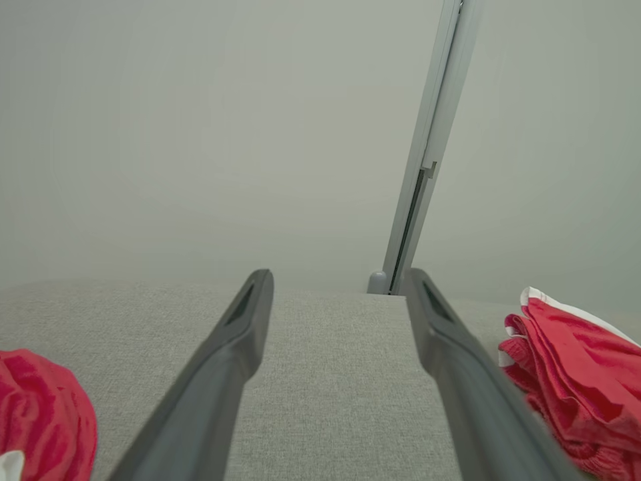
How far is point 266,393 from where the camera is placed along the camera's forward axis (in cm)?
25.8

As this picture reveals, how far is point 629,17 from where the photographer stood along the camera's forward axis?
0.544 meters

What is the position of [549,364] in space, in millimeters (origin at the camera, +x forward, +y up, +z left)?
(239, -98, -181)

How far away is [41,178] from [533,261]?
105.8 cm

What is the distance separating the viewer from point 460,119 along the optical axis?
2.044 ft

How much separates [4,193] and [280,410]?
0.741 metres

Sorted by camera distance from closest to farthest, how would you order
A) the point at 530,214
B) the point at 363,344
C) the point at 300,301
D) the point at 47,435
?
the point at 47,435
the point at 363,344
the point at 300,301
the point at 530,214

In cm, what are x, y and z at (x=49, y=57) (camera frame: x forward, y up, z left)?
(56.5, 30.3, 44.7)

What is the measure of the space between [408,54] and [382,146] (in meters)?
0.163

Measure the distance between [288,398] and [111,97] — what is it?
1.987ft

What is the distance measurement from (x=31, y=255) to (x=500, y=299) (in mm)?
1069

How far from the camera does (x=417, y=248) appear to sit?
736mm

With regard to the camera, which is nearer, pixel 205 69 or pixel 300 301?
pixel 300 301

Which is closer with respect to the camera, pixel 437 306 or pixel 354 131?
pixel 437 306

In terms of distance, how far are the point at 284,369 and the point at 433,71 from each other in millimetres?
572

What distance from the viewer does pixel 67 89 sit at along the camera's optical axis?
58.6 centimetres

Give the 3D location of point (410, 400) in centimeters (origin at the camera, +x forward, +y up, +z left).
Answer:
(26.0, -13.2, -7.4)

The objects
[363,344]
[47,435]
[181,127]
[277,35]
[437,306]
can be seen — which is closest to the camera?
[437,306]

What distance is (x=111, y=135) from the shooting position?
2.032 feet

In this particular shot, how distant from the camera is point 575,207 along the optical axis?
2.263ft

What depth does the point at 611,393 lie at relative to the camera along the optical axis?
0.198m

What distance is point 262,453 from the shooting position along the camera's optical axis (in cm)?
21.2

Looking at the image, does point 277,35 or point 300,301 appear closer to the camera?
point 300,301
